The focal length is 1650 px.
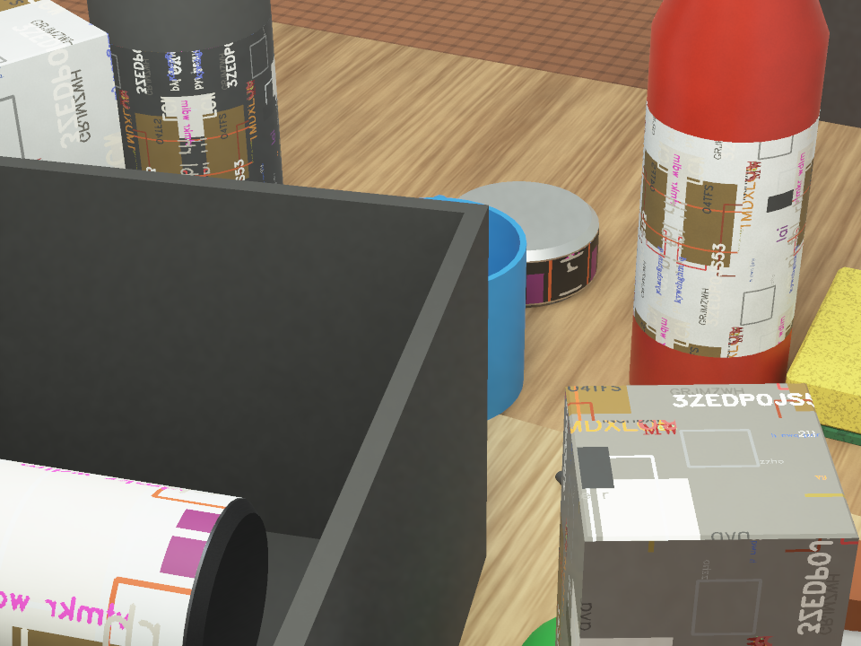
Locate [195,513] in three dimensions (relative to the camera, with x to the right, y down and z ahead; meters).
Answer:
(-0.073, 0.059, 0.512)

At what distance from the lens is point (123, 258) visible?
2.136ft

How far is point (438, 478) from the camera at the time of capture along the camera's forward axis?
1.872 feet

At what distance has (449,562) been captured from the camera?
0.613 m

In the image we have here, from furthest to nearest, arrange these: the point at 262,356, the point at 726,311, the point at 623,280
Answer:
1. the point at 623,280
2. the point at 726,311
3. the point at 262,356

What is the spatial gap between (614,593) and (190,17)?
43.8cm

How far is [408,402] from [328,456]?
180 mm

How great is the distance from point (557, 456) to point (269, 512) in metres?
0.140

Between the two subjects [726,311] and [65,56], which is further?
[726,311]

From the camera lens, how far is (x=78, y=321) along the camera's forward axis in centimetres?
67.3

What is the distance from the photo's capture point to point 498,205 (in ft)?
2.937

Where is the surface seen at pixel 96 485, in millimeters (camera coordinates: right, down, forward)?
(-106, 52, 525)

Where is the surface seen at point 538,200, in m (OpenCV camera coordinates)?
(0.059, -0.067, 0.899)

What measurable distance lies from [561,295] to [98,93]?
28.1cm

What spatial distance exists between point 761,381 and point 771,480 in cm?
36.3

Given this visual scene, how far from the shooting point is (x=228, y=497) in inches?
20.73

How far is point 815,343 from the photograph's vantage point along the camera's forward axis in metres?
0.786

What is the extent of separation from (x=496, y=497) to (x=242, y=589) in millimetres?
223

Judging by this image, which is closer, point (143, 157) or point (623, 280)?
point (143, 157)

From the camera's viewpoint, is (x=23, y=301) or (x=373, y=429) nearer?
(x=373, y=429)

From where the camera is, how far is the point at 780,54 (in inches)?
26.82

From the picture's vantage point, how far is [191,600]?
493 mm

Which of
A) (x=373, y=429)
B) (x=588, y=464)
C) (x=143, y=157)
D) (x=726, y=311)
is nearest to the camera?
(x=588, y=464)
